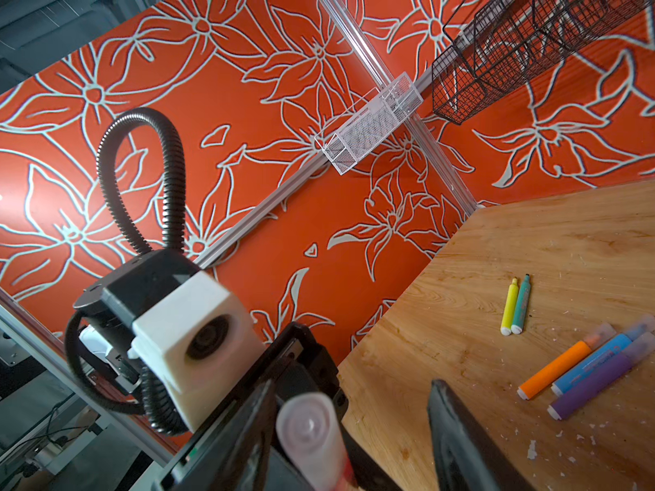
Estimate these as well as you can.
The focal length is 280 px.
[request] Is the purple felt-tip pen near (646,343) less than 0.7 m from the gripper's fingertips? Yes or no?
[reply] yes
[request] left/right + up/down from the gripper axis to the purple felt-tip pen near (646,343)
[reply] 0.319 m to the right and 0.141 m down
